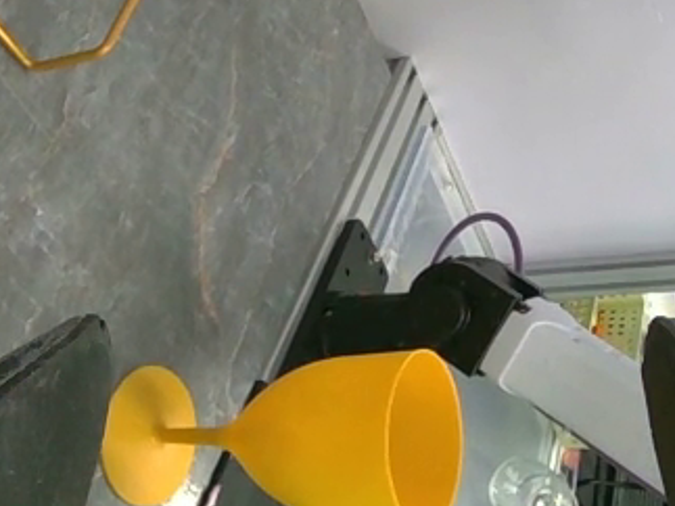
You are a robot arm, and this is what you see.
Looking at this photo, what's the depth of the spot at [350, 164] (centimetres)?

Close to 72.8 cm.

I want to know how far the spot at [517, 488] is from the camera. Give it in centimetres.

Looks like 95.5 cm.

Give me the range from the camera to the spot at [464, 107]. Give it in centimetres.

It's about 87.0 cm away.

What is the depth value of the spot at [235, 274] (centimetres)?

Estimated at 58.1 cm.

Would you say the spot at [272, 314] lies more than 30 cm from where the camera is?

yes

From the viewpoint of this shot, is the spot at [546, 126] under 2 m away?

yes

